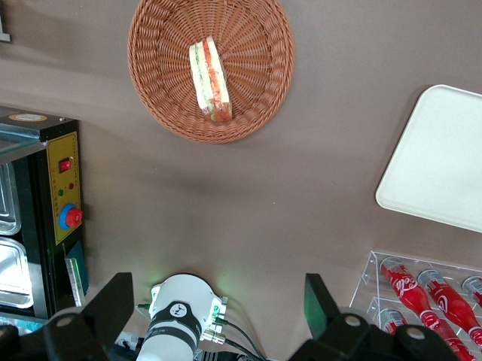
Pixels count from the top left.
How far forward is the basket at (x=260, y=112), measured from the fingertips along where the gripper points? 41.9 cm
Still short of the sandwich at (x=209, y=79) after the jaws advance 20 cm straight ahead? yes
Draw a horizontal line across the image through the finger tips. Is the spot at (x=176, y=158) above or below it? above
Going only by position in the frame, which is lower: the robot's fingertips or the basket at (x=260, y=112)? the robot's fingertips
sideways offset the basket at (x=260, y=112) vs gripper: right 4.7 cm
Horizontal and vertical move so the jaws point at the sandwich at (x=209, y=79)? left 4.0 cm, up 17.0 cm
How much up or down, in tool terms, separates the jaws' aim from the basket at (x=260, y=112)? up 12.2 cm
